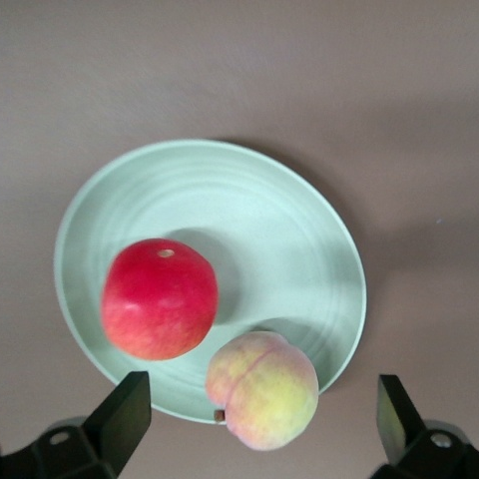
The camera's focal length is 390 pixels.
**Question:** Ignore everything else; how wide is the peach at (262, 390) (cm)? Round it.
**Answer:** I'd put it at 7 centimeters.

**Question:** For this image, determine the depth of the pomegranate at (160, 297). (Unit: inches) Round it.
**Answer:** Estimated at 9 inches.

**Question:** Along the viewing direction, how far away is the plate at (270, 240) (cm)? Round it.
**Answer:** Estimated at 29 centimeters.

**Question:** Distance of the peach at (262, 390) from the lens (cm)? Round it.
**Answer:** That's 24 centimeters.

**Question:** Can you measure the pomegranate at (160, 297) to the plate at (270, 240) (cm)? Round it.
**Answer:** Somewhere around 9 centimeters.

